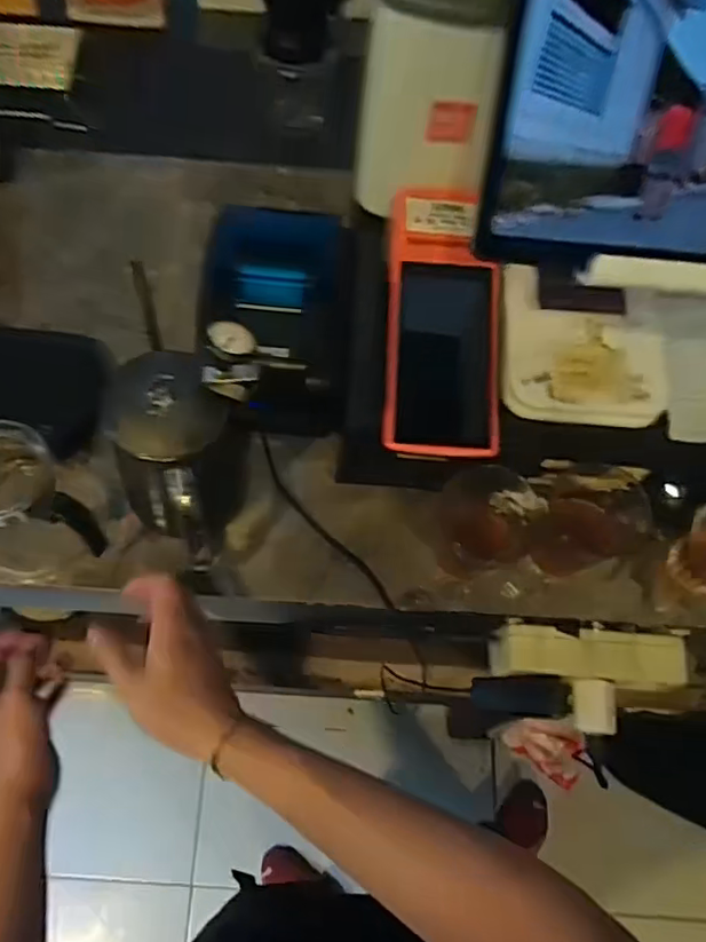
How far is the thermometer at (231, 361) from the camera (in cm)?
45.7
